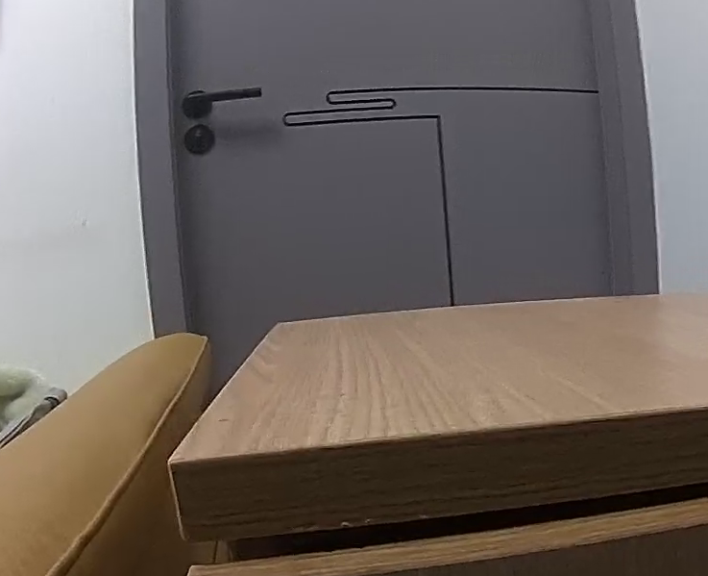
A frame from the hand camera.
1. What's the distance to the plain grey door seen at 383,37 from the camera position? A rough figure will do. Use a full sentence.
The plain grey door seen at 383,37 lies at roughly 1.3 m from the camera.
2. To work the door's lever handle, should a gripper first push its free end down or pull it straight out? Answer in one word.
Down
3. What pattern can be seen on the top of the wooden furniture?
Wood grain lines
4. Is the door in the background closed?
Yes, the door is closed.
